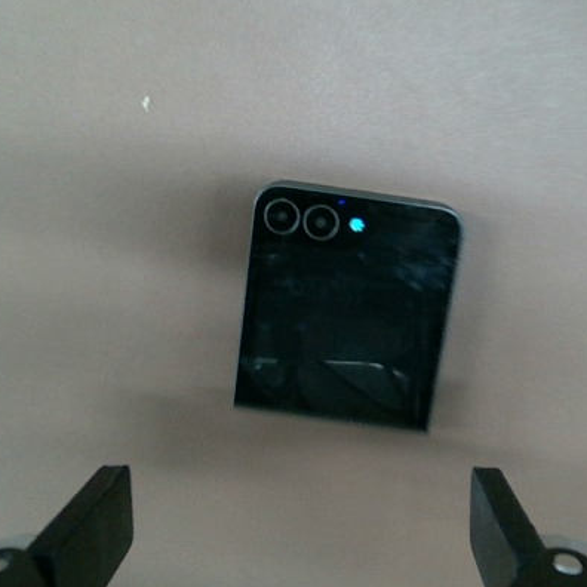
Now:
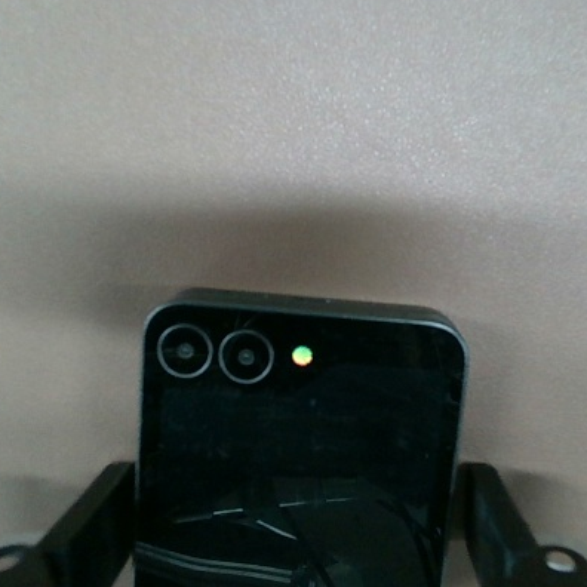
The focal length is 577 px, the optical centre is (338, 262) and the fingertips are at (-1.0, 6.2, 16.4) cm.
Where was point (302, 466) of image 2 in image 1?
[351, 298]
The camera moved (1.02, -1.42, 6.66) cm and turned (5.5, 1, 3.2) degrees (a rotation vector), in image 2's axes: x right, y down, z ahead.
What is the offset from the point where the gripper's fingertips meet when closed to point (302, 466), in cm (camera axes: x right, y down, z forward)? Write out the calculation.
Match in image 1: (351, 298)
Lens distortion: small
Without the rotation = (351, 298) rotated by (-5.5, -1, -3.2) degrees = (345, 354)
Parallax in y = 354 - 466 = -112 px
Pixels from centre = 354 - 262 = 92 px
Depth = (focal length × move down - pixels from centre × move ahead) / parallax = (577 × (-1.42) - 92 × 6.66) / (-112) = (-819.34 - 612.72) / (-112) = -1432.06 / (-112) = 12.8 cm
Right of the camera = (x - centre x) × depth / focal length = (302 - 338) × 12.8 / 577 = -0.8 cm
Down from the camera = (y - centre y) × depth / focal length = (466 - 262) × 12.8 / 577 = 4.5 cm
From the fingertips = (right, down, depth) - fingertips = (-0.8, 4.5, 12.8) - (-1.0, 6.2, 16.4) = (0.2, -1.7, -3.6) cm
Would closing now pinch that exact spot? no
